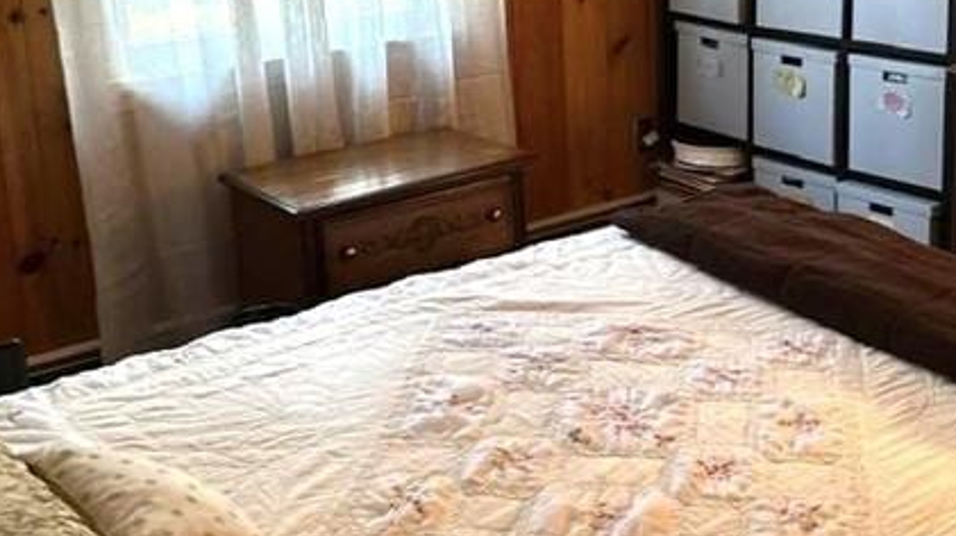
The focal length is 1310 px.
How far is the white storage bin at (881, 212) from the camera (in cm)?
354.1
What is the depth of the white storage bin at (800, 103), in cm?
379.1
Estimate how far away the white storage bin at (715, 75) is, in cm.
408.6
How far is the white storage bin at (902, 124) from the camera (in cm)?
349.8
